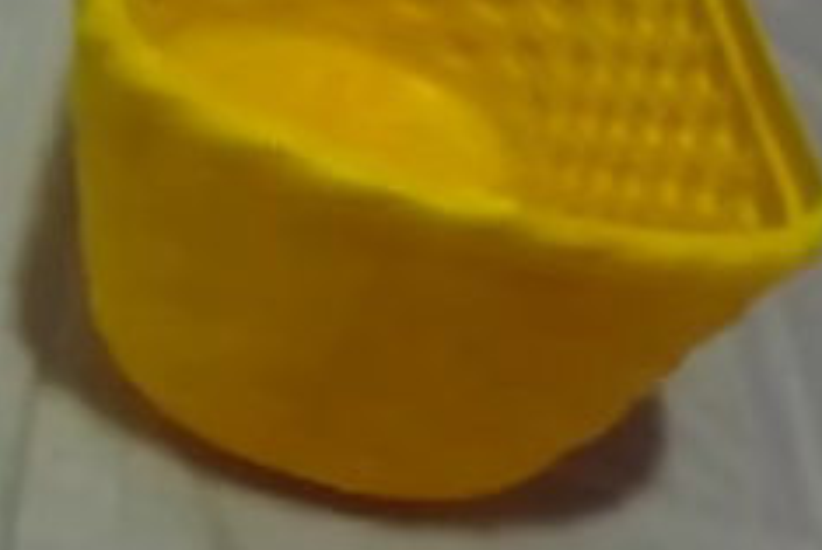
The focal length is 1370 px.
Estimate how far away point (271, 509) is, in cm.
31.6
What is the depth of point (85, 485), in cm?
30.4
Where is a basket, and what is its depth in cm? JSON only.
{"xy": [400, 183], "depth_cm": 23.9}
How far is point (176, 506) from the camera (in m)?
0.308
